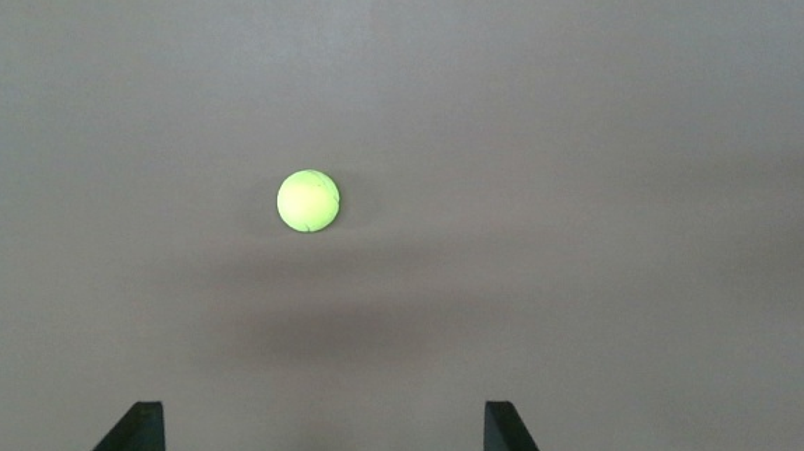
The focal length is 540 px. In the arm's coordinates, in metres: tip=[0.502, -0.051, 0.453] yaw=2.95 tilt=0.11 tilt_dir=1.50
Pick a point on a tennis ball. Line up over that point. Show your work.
Tennis ball: at (307, 195)
Spot straight below the gripper: (345, 180)
Gap right in the image ~ -0.039 m
Gap up in the image ~ -0.008 m
Image right, in the arm's axes = (cos(yaw), sin(yaw)) = (cos(2.95), sin(2.95)) = (-0.982, 0.190)
Image up, in the arm's axes = (-sin(yaw), cos(yaw)) = (-0.190, -0.982)
Move = gap right * image right + gap up * image up = -0.039 * (-0.982, 0.190) + (-0.008) * (-0.190, -0.982) = (0.040, 0.000) m
Goal = tip + move = (0.502, -0.051) + (0.040, 0.000) = (0.542, -0.051) m
Length of the move = sqrt(0.040**2 + 0.000**2) = 0.040 m
Lined up before moving (within 0.02 m)? 0.040 >= 0.02, so no
